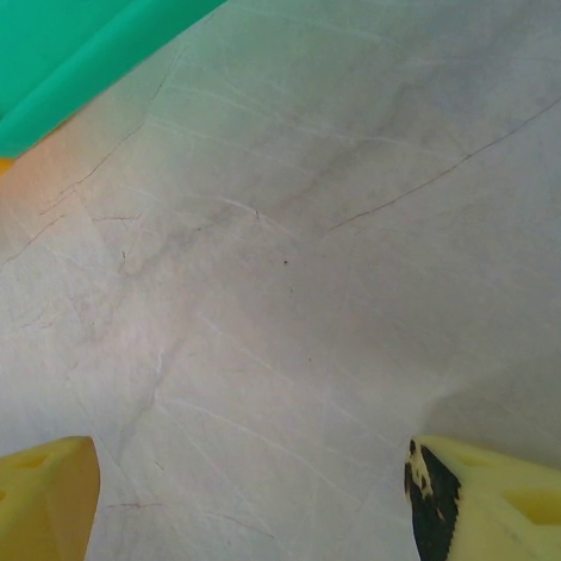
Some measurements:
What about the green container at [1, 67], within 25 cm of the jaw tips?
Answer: yep
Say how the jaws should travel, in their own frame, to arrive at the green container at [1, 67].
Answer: left 5.9 cm, then up 7.0 cm, then forward 5.4 cm
